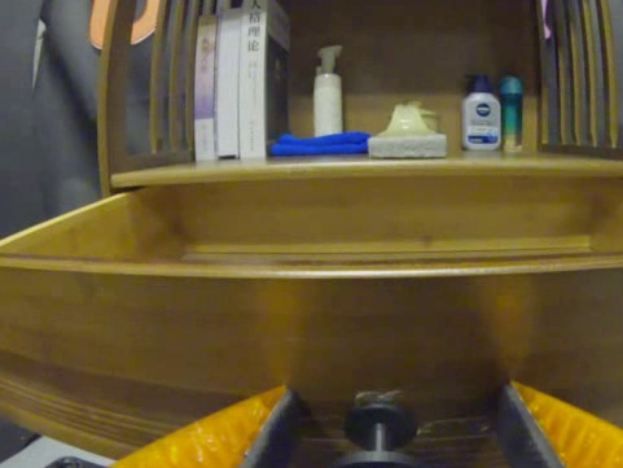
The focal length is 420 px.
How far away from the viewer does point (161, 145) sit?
0.49 m

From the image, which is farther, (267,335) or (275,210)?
(275,210)

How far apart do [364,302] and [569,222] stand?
1.237 feet

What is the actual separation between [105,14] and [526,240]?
1.26 meters

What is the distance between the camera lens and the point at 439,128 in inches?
22.70

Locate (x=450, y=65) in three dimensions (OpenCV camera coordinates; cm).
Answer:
(21.5, -32.0, 60.6)

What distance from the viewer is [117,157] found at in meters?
0.39

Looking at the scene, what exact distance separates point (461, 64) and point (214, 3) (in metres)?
0.42

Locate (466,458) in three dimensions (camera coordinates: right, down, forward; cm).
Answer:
(6.0, 11.1, 14.4)

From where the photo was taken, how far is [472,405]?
0.14 metres

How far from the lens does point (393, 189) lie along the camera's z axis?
1.356 ft

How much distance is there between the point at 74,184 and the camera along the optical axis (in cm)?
106.1

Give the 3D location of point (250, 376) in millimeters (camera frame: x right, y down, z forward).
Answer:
(-25, 59, 145)

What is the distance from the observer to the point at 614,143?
370mm

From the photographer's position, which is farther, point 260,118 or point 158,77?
point 260,118

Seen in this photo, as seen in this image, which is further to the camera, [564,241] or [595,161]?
[564,241]

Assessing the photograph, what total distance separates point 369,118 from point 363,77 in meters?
0.08

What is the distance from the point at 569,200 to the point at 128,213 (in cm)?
45.6

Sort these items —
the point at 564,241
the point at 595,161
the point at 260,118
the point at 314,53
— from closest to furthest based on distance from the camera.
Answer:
1. the point at 595,161
2. the point at 564,241
3. the point at 260,118
4. the point at 314,53

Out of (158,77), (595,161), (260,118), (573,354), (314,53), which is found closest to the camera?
(573,354)

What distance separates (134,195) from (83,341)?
0.859 feet

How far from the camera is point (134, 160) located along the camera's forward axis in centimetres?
42.6

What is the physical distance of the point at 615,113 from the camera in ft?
1.18
